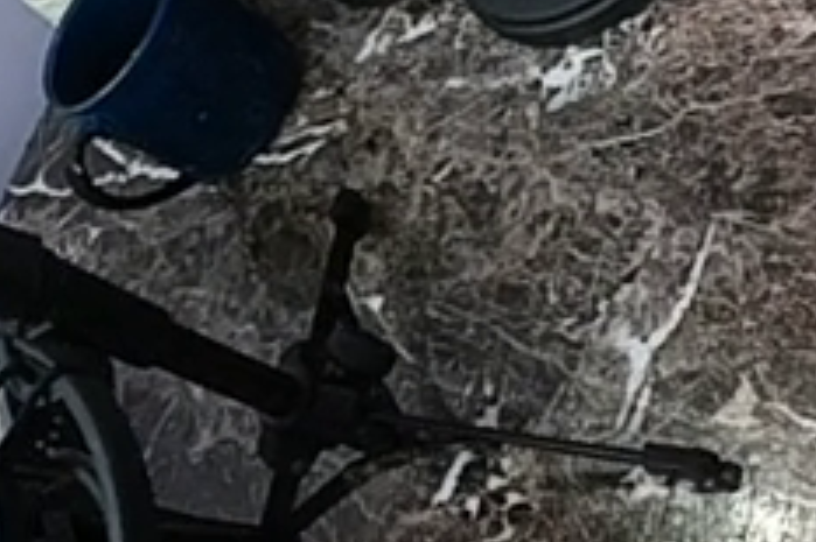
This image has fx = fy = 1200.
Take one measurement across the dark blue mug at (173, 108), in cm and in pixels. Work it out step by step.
Real span: about 11.1 cm
Opposite edges: (72, 7), (235, 170)
Span in the image = sqrt((235 - 72)^2 + (170 - 7)^2) = 231 px
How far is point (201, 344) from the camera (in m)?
0.334
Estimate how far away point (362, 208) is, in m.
0.478
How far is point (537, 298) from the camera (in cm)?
39.7
